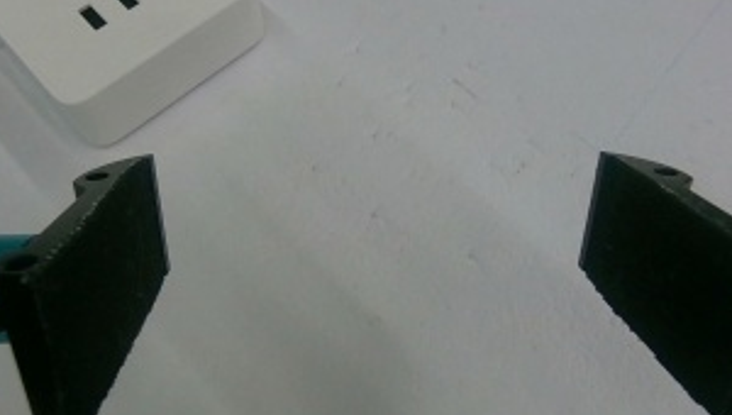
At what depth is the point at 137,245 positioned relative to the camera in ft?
0.310

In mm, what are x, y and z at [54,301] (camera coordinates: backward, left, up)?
(-69, 42, -13)

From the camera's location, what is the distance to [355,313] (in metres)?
0.180

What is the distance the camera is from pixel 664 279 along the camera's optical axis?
89 mm

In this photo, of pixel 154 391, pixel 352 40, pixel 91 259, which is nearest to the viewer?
pixel 91 259

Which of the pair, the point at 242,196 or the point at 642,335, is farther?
the point at 242,196

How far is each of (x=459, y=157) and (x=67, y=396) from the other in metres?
0.164

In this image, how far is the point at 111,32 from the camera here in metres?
0.181

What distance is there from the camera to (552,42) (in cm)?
23.3

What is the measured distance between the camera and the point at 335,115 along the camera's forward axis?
210mm

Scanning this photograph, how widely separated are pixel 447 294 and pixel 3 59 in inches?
7.89

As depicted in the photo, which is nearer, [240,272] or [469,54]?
[240,272]

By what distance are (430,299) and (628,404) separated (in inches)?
2.80

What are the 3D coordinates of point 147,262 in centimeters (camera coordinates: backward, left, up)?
(-9.9, 4.2, -1.0)

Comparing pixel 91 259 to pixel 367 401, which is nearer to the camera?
pixel 91 259

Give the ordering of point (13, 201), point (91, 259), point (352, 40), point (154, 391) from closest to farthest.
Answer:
point (91, 259)
point (154, 391)
point (13, 201)
point (352, 40)

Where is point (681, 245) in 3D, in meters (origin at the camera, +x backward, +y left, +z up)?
(-0.085, -0.049, -0.006)

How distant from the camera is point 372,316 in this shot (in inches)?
7.11

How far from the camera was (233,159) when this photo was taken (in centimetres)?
19.9

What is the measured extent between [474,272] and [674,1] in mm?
164

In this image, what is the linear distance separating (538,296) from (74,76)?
0.578ft

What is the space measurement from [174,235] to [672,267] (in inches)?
6.02

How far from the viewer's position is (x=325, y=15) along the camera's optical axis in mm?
230
